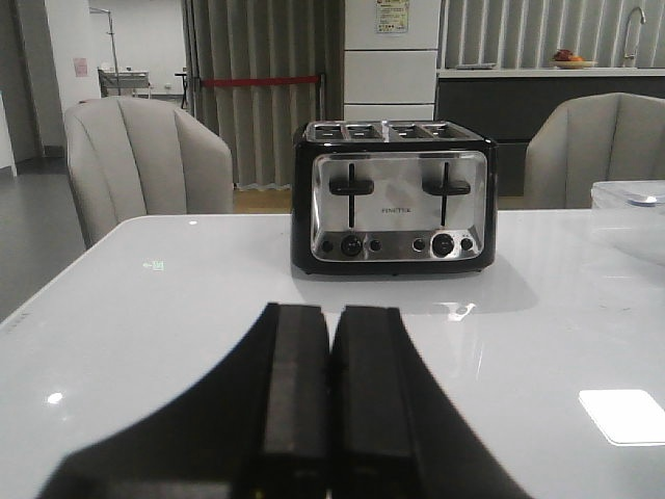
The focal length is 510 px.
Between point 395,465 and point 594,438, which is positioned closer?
point 395,465

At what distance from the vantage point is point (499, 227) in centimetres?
86.2

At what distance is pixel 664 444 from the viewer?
372 mm

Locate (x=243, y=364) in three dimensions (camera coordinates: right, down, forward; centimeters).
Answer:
(-1.6, 2.4, 8.8)

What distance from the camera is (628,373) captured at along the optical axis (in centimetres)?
45.8

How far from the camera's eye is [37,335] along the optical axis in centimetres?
53.0

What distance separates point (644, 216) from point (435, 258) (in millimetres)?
304

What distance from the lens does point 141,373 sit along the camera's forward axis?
18.17 inches

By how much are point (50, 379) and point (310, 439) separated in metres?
0.47

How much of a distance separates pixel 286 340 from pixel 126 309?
0.54 metres

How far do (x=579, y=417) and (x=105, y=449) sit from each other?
422 mm

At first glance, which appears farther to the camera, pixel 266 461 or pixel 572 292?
pixel 572 292

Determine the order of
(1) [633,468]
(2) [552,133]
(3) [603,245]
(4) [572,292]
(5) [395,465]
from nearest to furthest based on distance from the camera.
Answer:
(5) [395,465] → (1) [633,468] → (4) [572,292] → (3) [603,245] → (2) [552,133]

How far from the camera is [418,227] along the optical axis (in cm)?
63.8

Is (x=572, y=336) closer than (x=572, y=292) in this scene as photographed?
Yes

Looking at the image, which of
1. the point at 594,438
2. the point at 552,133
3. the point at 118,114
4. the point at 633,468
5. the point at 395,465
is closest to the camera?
the point at 395,465

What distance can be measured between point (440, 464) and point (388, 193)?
0.56 meters

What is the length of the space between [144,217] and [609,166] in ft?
4.70

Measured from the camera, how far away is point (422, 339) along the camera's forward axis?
51.5 centimetres

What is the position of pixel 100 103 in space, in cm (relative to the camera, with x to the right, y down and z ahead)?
(-65.5, -34.5, 144.3)

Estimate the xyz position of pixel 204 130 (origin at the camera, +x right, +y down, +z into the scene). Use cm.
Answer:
(-40.6, -30.1, 160.4)

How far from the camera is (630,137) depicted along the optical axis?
63.00 inches

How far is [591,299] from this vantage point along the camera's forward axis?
60.0 centimetres
